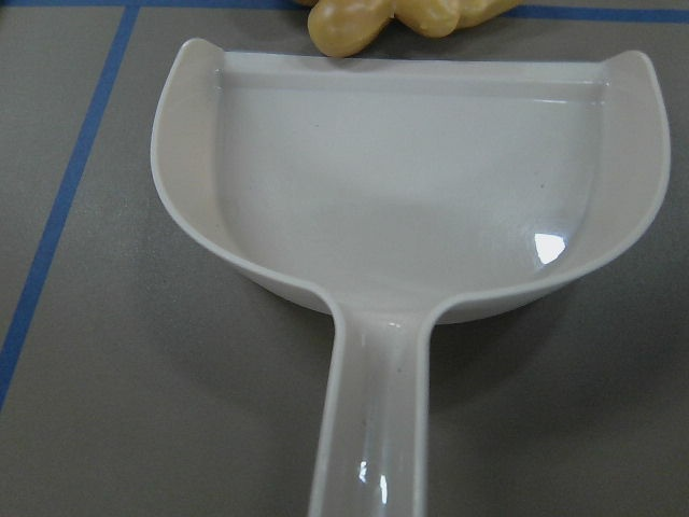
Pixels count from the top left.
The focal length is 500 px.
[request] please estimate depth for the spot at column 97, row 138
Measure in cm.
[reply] approx. 28.1 cm
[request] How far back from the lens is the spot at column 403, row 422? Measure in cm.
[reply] approx. 15.6 cm
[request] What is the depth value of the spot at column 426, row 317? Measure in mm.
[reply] approx. 162 mm
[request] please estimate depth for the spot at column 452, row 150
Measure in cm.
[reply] approx. 25.9 cm
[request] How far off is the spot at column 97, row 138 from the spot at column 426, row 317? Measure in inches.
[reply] approx. 8.7 in
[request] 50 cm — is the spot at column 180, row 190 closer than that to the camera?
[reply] yes
